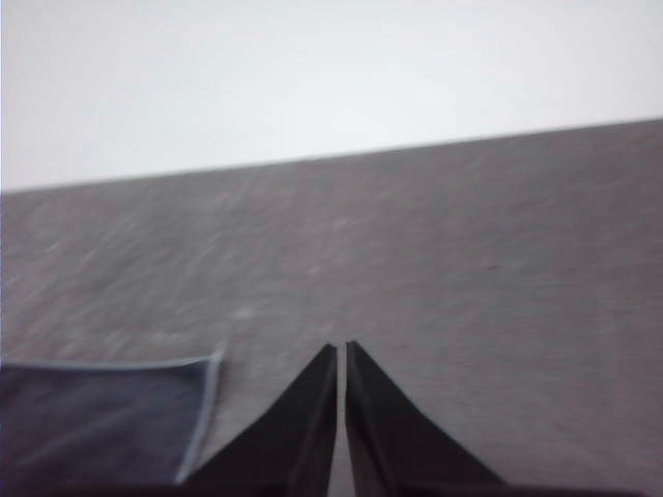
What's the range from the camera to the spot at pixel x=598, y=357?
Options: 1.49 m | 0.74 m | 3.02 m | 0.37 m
0.37 m

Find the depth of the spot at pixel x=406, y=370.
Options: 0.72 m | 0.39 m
0.39 m

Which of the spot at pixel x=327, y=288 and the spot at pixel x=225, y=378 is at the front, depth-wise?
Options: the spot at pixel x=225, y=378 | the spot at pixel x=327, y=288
the spot at pixel x=225, y=378

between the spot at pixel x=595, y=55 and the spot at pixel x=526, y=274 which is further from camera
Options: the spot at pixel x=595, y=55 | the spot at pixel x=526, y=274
the spot at pixel x=595, y=55

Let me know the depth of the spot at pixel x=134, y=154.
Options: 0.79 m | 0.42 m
0.79 m

